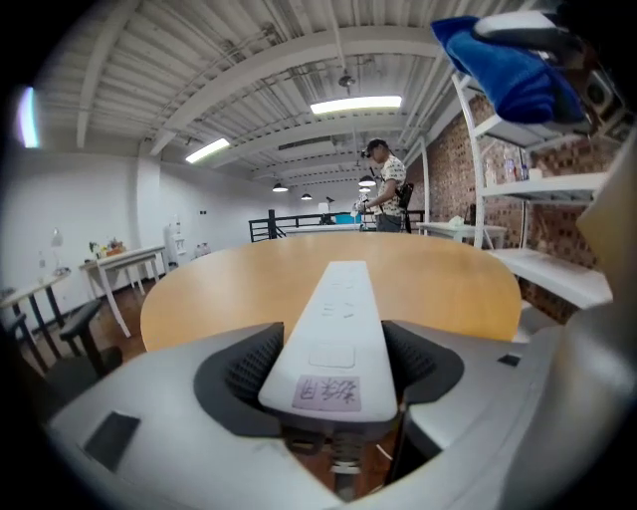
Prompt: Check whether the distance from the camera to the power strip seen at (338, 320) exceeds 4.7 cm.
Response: yes

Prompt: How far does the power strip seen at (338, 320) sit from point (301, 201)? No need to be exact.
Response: 505 cm

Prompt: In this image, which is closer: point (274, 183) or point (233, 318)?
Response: point (233, 318)

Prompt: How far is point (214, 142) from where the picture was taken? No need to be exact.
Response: 184 cm

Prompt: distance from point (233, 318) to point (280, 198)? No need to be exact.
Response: 533 cm

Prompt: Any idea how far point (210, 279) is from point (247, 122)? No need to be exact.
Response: 336 cm

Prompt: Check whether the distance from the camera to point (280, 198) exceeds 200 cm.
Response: yes

